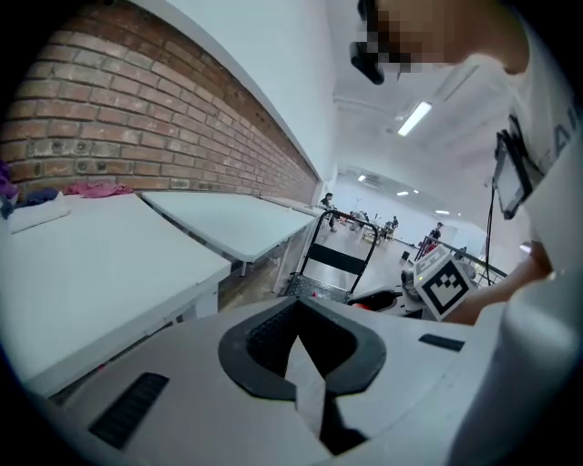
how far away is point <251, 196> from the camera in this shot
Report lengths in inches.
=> 47.1 in.
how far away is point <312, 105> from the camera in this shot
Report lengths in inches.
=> 49.7 in.
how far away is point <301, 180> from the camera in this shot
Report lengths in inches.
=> 93.8 in.
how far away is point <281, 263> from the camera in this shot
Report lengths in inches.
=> 43.0 in.
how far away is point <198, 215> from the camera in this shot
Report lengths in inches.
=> 14.1 in.
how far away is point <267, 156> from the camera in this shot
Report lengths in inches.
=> 46.2 in.
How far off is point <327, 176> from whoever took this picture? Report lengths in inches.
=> 147.0 in.
